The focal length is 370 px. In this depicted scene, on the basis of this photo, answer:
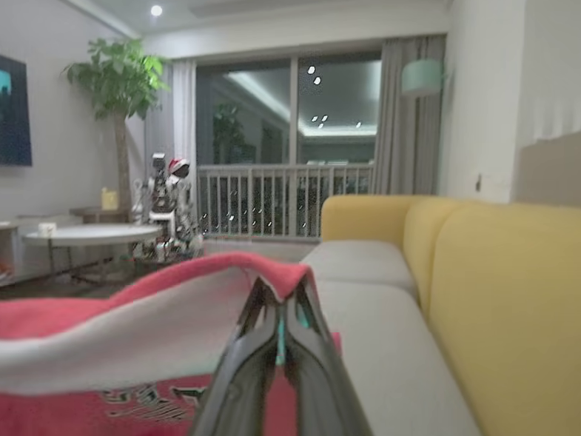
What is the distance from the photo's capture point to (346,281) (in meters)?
1.534

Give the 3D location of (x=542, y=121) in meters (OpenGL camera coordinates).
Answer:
(0.985, 0.377, -1.471)

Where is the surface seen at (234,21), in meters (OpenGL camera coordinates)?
(-0.554, 1.942, -3.612)

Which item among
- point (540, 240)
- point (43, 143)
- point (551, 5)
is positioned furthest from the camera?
point (43, 143)

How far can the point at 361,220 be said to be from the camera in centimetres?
253.0

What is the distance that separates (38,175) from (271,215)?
2.047 meters

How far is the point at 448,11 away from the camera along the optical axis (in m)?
3.197

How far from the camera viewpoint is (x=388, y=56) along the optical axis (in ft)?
10.972

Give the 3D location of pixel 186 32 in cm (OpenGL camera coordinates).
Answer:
(-105.6, 189.0, -371.6)

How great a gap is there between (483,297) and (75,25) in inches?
136.94

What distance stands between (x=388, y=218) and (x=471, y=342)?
165.7 cm

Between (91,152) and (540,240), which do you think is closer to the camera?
(540,240)

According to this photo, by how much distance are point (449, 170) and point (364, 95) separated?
1.275 metres

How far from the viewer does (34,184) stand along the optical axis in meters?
2.569

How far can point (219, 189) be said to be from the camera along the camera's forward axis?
3.923 meters

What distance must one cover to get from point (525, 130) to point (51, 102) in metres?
3.029

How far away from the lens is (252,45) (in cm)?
358.0

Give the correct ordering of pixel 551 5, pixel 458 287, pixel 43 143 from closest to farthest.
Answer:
pixel 458 287, pixel 551 5, pixel 43 143

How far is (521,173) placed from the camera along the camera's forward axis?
147.9 centimetres

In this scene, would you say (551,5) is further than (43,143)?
No

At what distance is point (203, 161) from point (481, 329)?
3639mm

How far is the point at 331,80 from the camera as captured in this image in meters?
3.691
